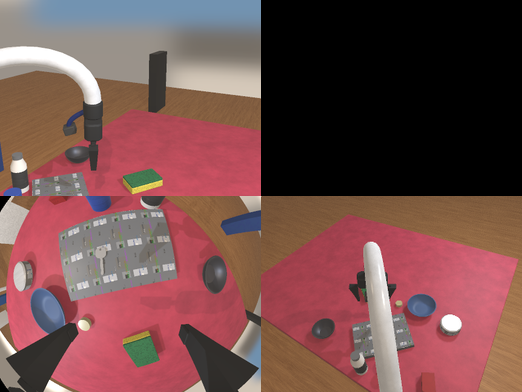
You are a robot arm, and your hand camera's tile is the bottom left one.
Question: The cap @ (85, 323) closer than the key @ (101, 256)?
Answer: no

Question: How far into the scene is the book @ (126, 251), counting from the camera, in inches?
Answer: 6.7 inches

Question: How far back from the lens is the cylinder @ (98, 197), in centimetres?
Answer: 10.8 centimetres

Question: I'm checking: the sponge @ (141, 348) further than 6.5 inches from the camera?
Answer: yes

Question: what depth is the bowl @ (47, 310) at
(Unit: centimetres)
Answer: 20.5 centimetres

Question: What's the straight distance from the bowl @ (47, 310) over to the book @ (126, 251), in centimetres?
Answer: 25.6 centimetres

